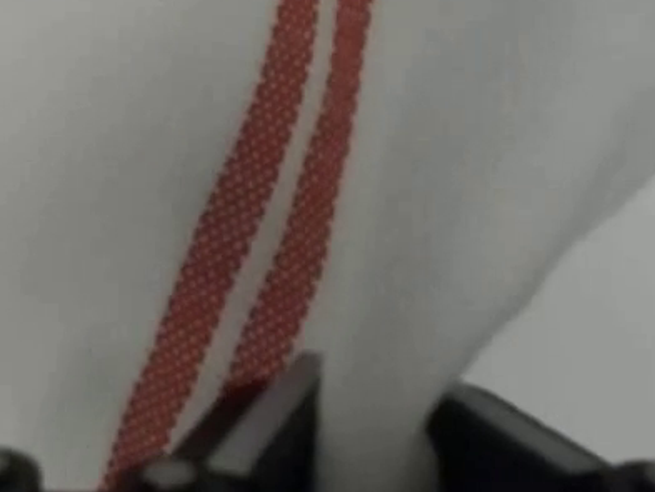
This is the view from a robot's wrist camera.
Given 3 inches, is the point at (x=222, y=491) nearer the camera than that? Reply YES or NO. NO
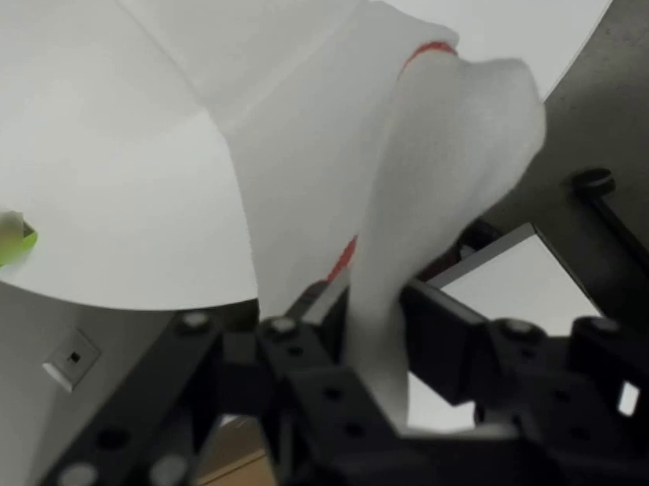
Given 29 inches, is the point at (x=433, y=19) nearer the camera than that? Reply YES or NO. YES
